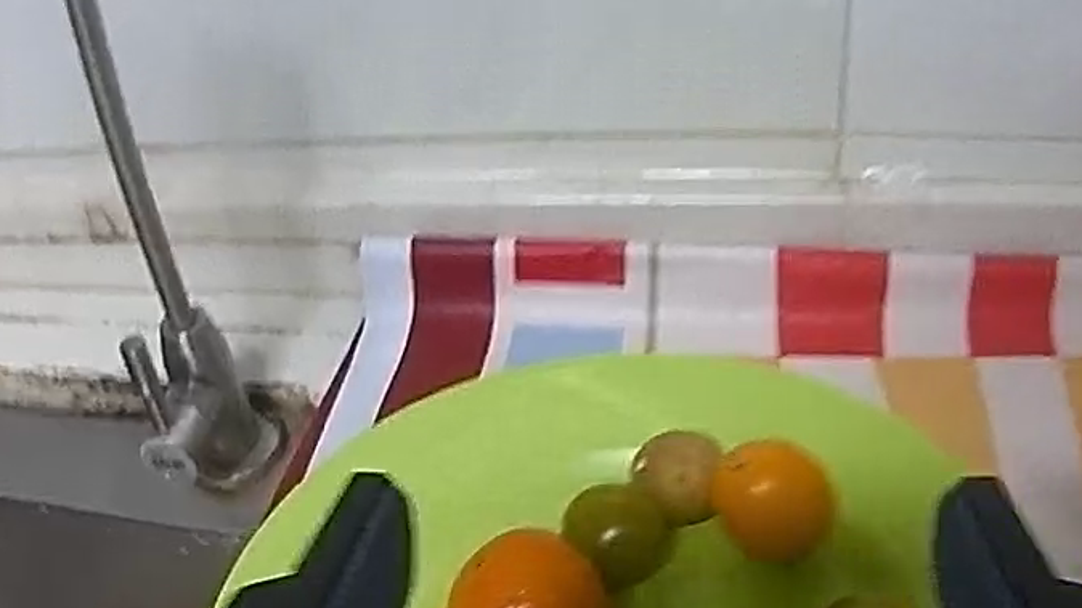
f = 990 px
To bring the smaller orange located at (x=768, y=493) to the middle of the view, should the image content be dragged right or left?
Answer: left
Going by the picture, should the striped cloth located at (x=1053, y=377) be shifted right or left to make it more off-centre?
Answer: right
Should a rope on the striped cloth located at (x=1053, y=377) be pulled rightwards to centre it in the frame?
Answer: no
